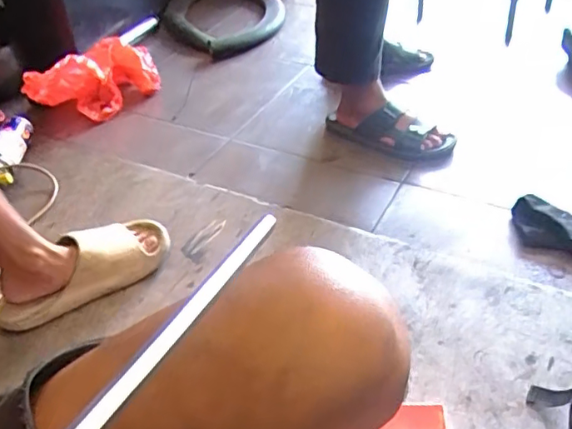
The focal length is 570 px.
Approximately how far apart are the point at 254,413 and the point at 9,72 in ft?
5.383

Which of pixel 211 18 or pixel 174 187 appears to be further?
pixel 211 18

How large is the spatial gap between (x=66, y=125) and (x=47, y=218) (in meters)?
0.442

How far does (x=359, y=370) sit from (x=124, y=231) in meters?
0.772

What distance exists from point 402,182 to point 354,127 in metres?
0.177

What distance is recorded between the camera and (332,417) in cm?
27.6

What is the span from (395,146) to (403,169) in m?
0.058

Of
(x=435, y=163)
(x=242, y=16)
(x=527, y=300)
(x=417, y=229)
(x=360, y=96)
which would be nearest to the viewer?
(x=527, y=300)

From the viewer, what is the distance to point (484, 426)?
0.709 meters

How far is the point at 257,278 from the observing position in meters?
0.286

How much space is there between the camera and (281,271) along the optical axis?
11.31 inches

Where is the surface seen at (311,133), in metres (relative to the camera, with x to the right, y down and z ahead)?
(0.060, -0.186, 1.308)

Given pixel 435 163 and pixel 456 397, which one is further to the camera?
pixel 435 163

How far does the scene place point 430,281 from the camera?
902 millimetres

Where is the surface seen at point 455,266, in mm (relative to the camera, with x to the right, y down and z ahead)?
(280, 85, 932)

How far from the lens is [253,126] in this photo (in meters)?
1.298

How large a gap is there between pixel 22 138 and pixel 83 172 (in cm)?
20.6

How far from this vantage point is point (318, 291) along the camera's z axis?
0.277 m

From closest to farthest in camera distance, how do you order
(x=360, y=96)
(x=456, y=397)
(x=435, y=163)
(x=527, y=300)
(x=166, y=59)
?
(x=456, y=397) → (x=527, y=300) → (x=435, y=163) → (x=360, y=96) → (x=166, y=59)

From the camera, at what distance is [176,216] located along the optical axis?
3.655 ft

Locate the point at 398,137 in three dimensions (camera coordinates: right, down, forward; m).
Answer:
(0.229, -0.158, 1.154)

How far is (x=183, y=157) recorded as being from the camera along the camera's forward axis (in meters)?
1.272

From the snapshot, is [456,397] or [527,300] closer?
[456,397]
